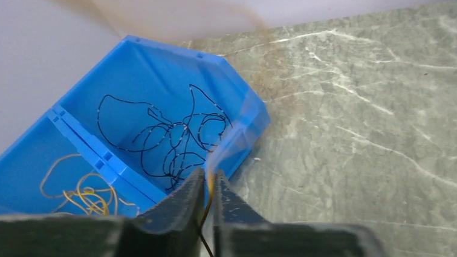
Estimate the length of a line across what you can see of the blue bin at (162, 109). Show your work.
True size ≈ 15.2 cm
Edge pixels: (112, 169), (225, 59)
Size in the image = sqrt((225 - 112)^2 + (169 - 59)^2) = 158 px
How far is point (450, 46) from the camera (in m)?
0.304
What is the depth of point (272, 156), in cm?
31.1
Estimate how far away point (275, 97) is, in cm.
36.1
